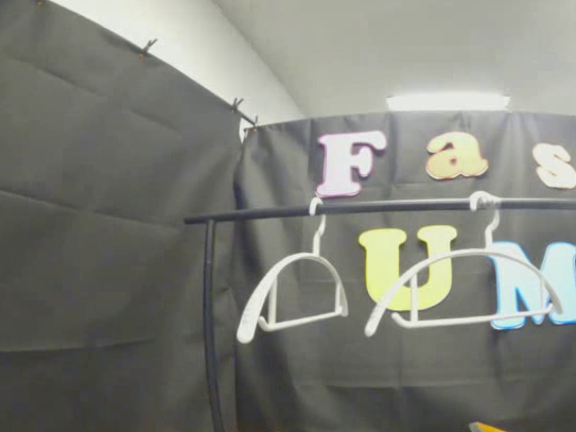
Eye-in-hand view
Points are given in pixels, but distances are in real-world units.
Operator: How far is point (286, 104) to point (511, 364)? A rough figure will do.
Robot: 104 in
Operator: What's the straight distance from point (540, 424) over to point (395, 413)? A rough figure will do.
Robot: 17 in
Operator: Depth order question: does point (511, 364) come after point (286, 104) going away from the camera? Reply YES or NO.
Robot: NO
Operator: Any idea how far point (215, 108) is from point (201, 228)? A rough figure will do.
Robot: 25 in
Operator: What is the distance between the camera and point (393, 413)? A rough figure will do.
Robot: 31 in
